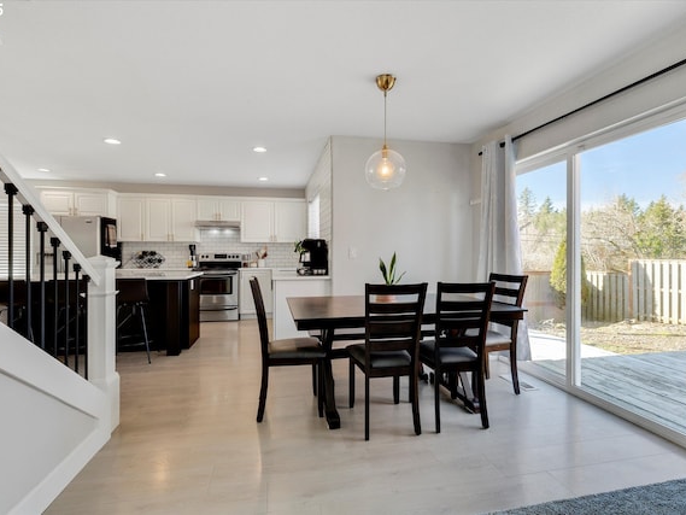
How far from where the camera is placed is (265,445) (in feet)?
6.84

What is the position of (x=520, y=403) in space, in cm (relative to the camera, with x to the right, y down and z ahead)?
(136, 112, 274)

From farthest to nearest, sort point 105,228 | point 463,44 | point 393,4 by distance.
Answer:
point 105,228 → point 463,44 → point 393,4

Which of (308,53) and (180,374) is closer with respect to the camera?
(308,53)

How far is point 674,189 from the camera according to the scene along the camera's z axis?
228 cm

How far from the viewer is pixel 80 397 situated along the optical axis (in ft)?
5.96

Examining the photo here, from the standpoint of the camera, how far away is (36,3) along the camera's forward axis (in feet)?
5.86

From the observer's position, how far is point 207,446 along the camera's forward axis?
6.77 ft

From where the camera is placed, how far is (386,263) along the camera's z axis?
4.05 meters

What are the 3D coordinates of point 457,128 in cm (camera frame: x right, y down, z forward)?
(120, -136, 374)

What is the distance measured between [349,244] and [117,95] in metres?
2.51

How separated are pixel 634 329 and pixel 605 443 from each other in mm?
863

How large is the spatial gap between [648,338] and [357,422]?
208 cm

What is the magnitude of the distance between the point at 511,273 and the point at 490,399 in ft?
3.99

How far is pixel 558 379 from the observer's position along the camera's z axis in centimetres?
311

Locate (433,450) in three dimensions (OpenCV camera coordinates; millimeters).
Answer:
(524, 1124, 2059)

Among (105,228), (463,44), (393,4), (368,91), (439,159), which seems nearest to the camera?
(393,4)

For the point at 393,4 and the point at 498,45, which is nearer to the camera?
the point at 393,4

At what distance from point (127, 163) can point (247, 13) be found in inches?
155

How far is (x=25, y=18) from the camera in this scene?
6.25 ft

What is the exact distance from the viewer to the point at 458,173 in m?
4.23

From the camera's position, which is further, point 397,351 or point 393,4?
point 397,351

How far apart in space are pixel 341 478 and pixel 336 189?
2814 millimetres
